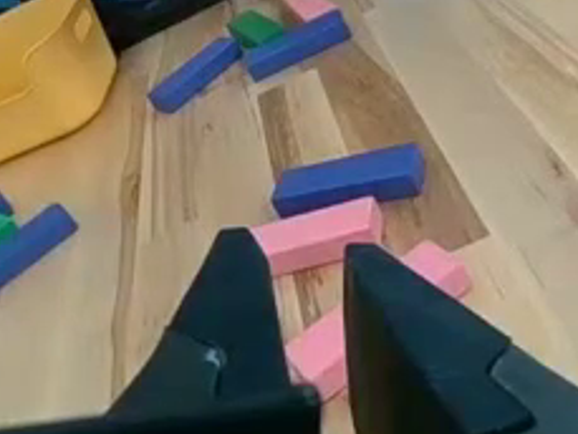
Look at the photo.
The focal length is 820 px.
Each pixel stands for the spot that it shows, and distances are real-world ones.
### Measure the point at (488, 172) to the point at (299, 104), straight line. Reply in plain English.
Close to 16.6 cm.

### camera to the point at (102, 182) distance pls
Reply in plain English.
I'd say 55.2 cm.

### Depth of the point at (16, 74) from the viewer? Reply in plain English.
Close to 73.3 cm.

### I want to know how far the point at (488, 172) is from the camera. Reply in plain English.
38.0 cm or so.

